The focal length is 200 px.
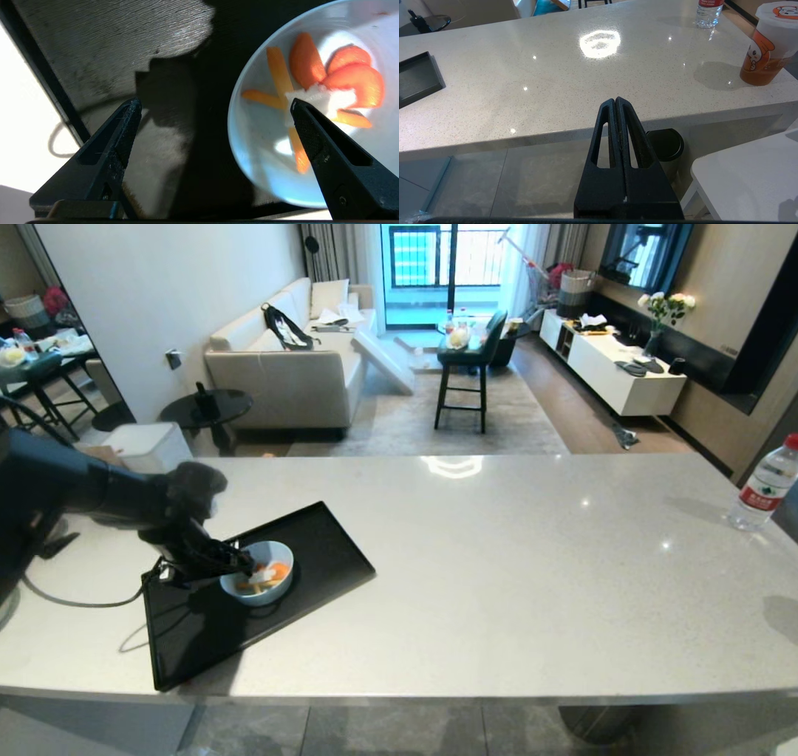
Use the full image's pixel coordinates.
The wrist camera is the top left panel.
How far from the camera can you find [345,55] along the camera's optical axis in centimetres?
12.9

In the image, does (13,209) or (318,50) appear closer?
(318,50)

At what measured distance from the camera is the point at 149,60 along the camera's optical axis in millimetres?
155

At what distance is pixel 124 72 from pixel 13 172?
16.9 centimetres

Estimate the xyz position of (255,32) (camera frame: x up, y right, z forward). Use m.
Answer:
(0.057, 0.039, 0.142)

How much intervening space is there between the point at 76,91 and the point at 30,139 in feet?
0.26

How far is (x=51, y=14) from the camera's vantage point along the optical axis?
0.476 feet

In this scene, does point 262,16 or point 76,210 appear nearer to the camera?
point 76,210

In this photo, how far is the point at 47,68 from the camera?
15.5 cm

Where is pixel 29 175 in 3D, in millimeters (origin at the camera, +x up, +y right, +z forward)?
(-64, -174, 209)

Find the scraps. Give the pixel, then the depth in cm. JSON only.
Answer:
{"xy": [314, 84], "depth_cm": 13.3}

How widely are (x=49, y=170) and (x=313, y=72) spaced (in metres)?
0.25

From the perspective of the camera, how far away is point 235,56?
0.15 metres

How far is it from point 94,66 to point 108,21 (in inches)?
1.38

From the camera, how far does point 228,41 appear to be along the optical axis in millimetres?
146

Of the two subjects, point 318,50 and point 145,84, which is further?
point 145,84

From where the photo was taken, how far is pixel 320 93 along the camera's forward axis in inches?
5.23

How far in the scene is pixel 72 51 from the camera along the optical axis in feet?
0.51
